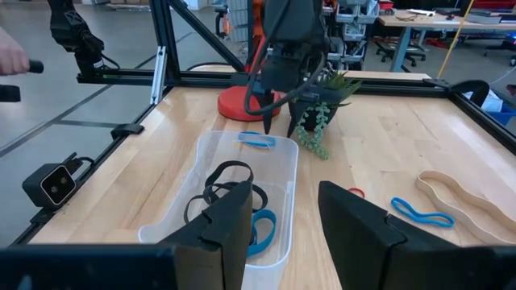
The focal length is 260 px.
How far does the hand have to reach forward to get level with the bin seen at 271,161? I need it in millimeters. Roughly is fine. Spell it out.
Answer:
three hundred fourteen millimetres
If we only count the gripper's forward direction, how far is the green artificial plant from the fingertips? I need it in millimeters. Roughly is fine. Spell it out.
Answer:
three hundred eighty-nine millimetres
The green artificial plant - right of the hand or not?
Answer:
yes
